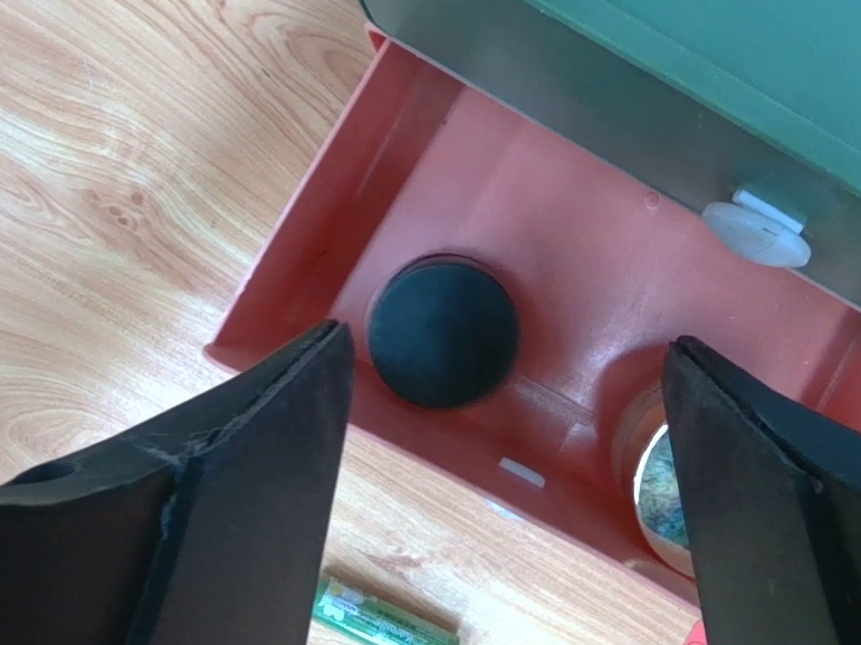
**Are the jaws located left of the round jar at pixel (650, 472) in this frame? True or false?**
True.

**Based on the image, should the gripper go left or right to approach the drawer at pixel (296, 248)?**
left

**Ignoring horizontal offset, is the round jar at pixel (650, 472) down or up from the drawer at pixel (296, 248) in the frame?**
down

